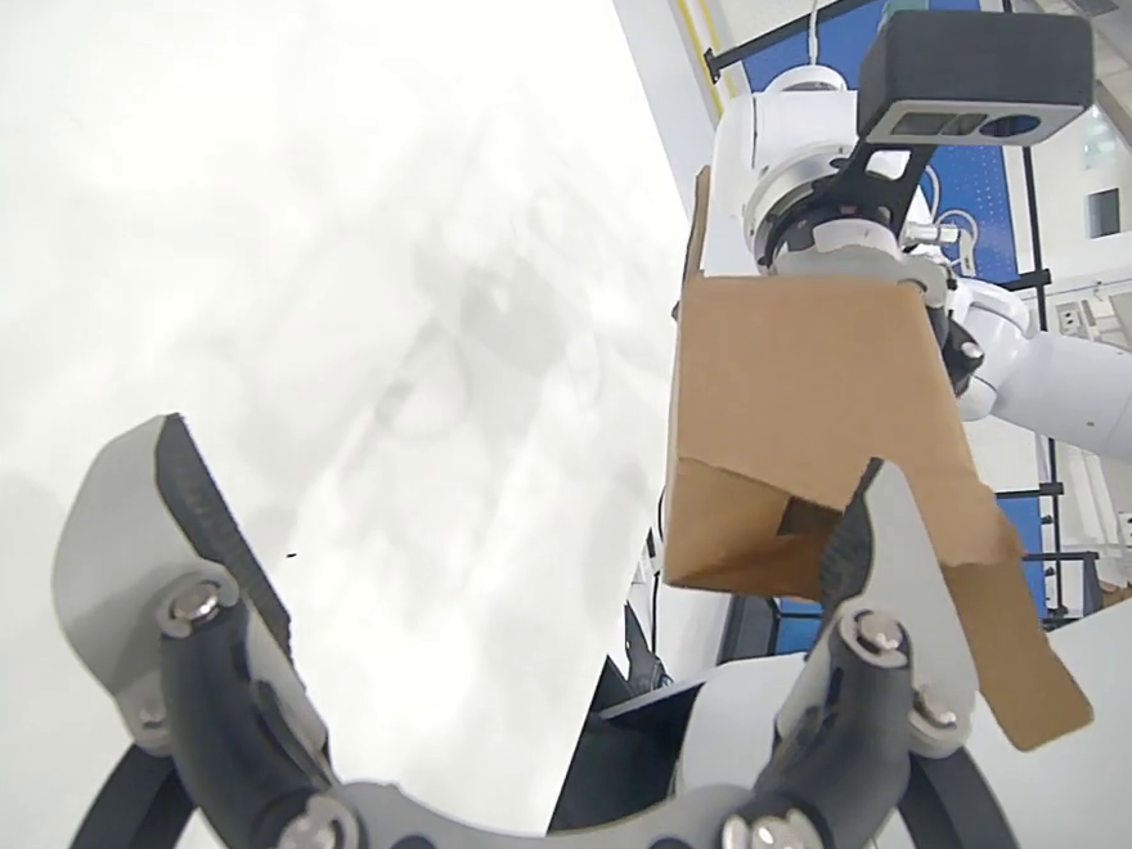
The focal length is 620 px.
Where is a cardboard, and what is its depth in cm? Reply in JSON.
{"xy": [799, 378], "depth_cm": 18.1}
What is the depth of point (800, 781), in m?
0.066
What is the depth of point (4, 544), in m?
0.188
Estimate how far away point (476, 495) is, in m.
0.382
